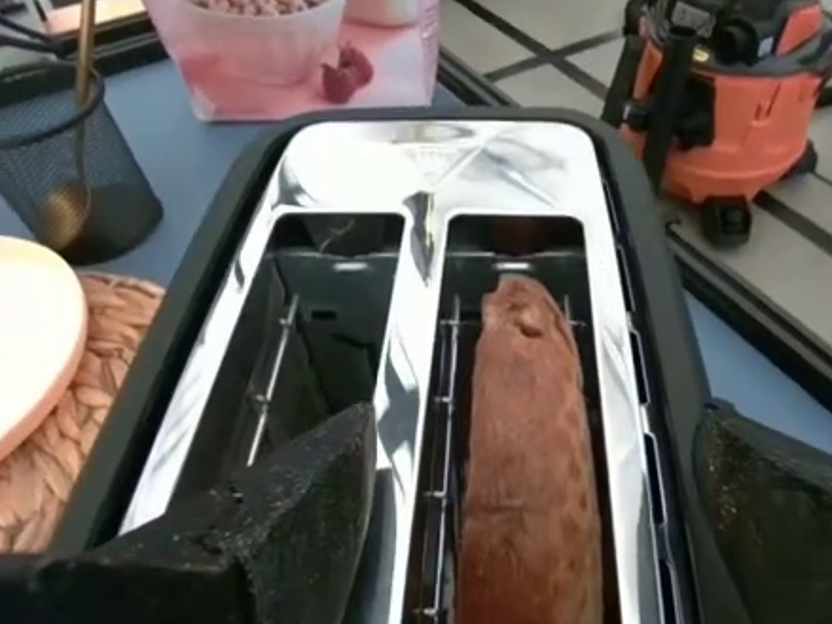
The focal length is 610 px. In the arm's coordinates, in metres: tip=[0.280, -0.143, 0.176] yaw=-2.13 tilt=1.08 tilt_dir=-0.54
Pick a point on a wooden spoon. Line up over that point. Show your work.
Wooden spoon: at (84, 82)
Going straight down, the gripper lands at: (529, 427)
Offset right in the image ≈ -0.246 m
Offset up in the image ≈ 0.291 m
Image right, in the arm's axes = (cos(yaw), sin(yaw)) = (cos(-2.13), sin(-2.13)) = (-0.531, -0.848)
Image up, in the arm's axes = (-sin(yaw), cos(yaw)) = (0.848, -0.531)
Move = offset right × image right + offset up × image up = -0.246 × (-0.531, -0.848) + 0.291 × (0.848, -0.531) = (0.377, 0.054) m
Goal = tip + move = (0.280, -0.143) + (0.377, 0.054) = (0.657, -0.089) m
Distance to move = √(0.377² + 0.054²) = 0.381 m
Lined up to begin with (within 0.02 m)? 0.381 ≥ 0.02, so no
